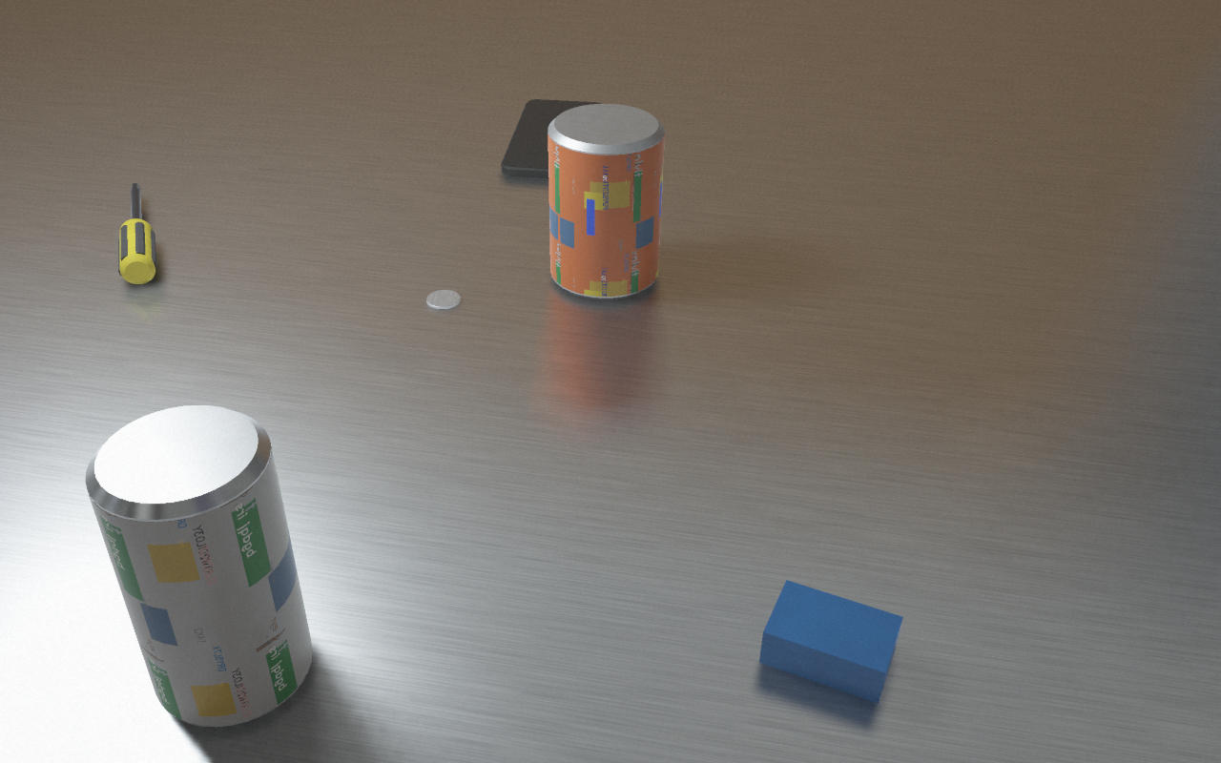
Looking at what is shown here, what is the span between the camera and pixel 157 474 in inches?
16.01

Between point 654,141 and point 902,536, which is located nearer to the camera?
point 902,536

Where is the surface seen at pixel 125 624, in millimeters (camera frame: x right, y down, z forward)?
(-220, 110, 509)

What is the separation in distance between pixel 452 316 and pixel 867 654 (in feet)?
1.193

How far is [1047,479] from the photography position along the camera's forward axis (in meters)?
0.601

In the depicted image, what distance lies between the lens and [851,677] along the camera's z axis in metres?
0.477

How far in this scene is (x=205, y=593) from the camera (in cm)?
41.7

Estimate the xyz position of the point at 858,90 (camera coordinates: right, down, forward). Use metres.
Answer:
(0.234, -0.276, 1.063)

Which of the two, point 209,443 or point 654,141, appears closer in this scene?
point 209,443

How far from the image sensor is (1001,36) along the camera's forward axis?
3.925 feet

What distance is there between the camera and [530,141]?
93.4 cm

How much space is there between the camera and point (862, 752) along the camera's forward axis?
458 mm

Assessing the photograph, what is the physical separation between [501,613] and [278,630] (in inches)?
4.21

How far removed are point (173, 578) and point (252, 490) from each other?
0.141 ft

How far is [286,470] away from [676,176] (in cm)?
43.4

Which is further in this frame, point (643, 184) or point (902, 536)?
point (643, 184)

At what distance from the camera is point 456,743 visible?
459mm
